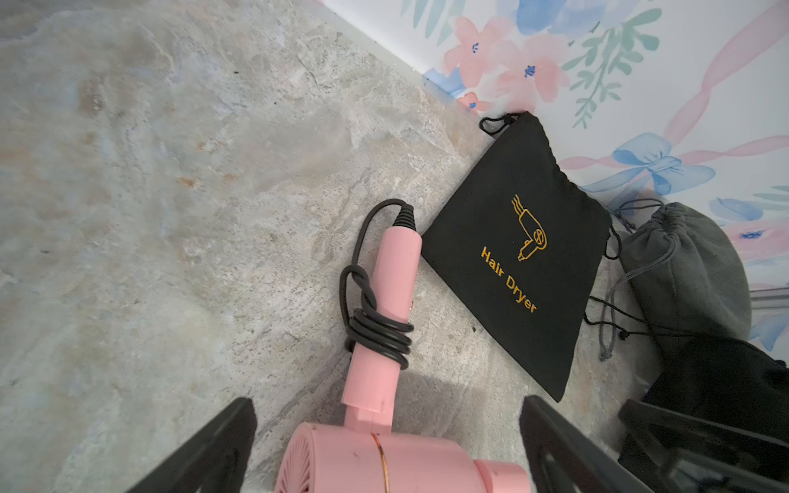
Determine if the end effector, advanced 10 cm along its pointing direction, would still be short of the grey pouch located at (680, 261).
Yes.

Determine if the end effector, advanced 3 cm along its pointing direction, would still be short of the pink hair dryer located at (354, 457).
No.

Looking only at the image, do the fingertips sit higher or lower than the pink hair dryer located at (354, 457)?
Higher.

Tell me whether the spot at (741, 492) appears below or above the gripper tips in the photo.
Below.

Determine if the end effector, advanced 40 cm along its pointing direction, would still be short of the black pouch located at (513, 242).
No.

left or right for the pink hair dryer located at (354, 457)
Left.

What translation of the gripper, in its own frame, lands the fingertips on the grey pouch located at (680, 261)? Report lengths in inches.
14.0 in to the right, 2.9 in down and 9.1 in forward.

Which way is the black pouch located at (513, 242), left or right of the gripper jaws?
Right.

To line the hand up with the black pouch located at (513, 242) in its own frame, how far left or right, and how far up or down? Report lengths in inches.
5.5 in to the right and 1.7 in down.

